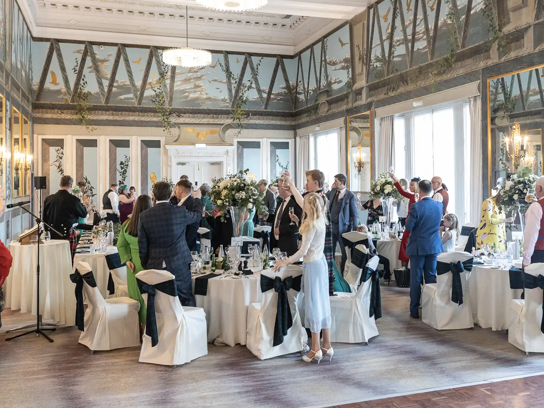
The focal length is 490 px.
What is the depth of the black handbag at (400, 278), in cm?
798.4
